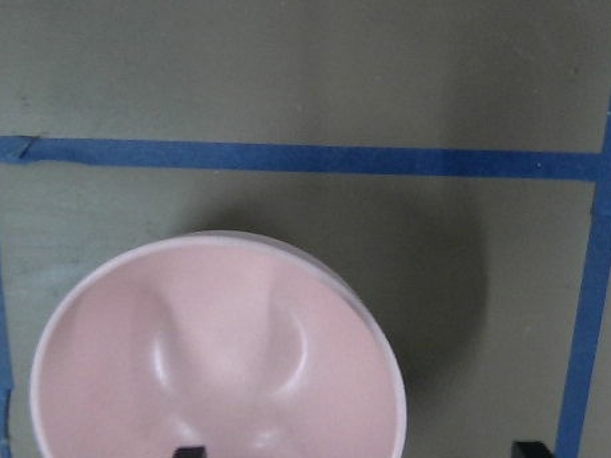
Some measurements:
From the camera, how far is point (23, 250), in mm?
240
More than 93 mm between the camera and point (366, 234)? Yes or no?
yes
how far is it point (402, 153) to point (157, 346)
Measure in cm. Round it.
12
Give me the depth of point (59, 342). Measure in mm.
201
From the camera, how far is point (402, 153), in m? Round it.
0.22
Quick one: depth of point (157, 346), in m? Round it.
0.24
